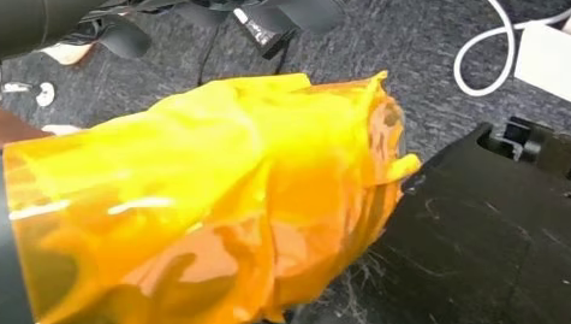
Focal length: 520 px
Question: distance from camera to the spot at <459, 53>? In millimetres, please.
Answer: Approx. 709 millimetres

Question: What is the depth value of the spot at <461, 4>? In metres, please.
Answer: Approx. 0.719 metres

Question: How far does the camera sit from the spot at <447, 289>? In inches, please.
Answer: Approx. 6.4 inches

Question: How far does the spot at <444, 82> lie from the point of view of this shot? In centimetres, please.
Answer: Approx. 71.2 centimetres

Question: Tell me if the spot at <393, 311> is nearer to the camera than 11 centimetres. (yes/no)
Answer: No

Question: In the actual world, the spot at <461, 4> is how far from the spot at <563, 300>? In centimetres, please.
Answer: Approx. 62.4 centimetres

